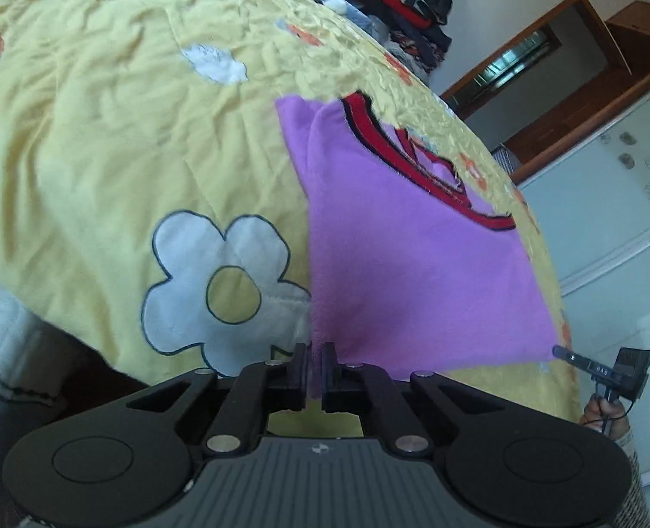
1. Does pixel (488, 135) lie beyond 7100 millimetres of the camera? Return JSON.
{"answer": false}
2. Does pixel (355, 273) lie beyond 400 millimetres of the camera? Return JSON.
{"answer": false}
3. Does pixel (499, 118) lie beyond 5000 millimetres of the camera? Return JSON.
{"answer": false}
4. Does pixel (218, 8) lie beyond 200 millimetres of the camera? Return JSON.
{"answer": true}
5. Does pixel (269, 220) lie beyond 100 millimetres of the camera? Return JSON.
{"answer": true}
6. Does pixel (94, 230) lie beyond 300 millimetres of the camera? Return JSON.
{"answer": false}
7. Measure the straight-line distance from pixel (488, 135) to pixel (94, 230). [millimeters] Return JSON.
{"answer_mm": 4362}
